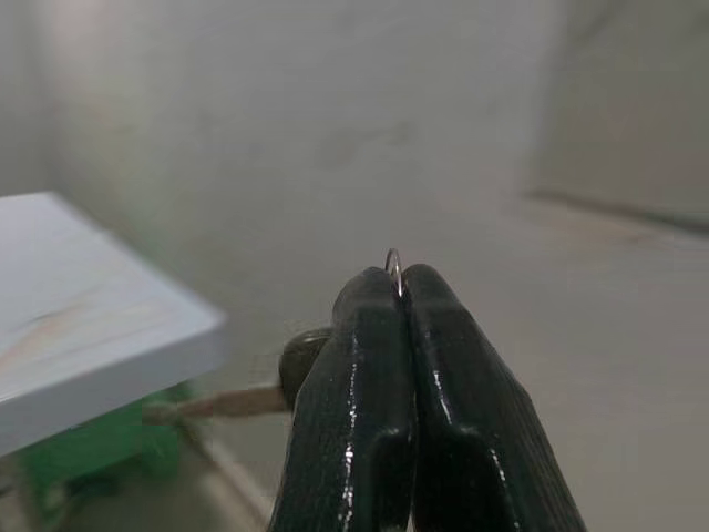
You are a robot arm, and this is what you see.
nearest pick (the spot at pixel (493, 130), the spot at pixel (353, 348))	the spot at pixel (353, 348)
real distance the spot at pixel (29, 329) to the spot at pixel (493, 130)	43.6 cm
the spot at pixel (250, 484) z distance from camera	98.9 cm
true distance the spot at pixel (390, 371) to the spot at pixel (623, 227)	32.4 cm
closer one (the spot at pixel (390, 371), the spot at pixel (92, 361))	the spot at pixel (390, 371)
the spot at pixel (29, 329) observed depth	39.1 cm
